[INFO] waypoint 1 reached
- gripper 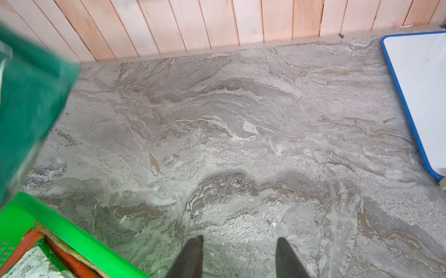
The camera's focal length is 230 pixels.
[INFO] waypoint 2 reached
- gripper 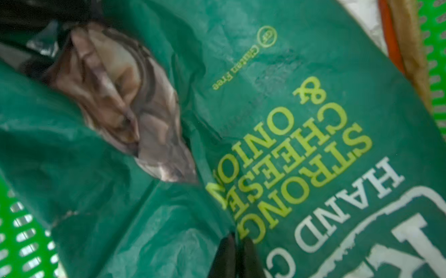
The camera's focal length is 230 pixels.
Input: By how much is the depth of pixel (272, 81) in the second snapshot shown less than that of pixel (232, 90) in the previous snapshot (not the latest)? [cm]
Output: 36.6 centimetres
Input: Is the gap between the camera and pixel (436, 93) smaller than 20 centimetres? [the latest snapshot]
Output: yes
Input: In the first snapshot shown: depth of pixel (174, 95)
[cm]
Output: approximately 50.5 centimetres
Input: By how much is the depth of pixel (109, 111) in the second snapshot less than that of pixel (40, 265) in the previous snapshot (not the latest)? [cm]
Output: 23.1 centimetres
